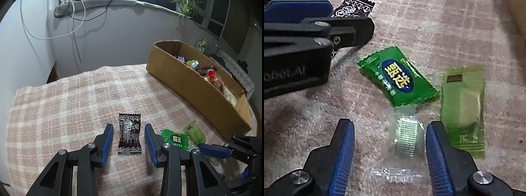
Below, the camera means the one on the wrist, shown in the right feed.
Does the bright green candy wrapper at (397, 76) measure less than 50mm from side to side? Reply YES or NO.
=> YES
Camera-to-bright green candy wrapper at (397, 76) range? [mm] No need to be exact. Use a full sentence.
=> The bright green candy wrapper at (397, 76) has a depth from the camera of 144mm.
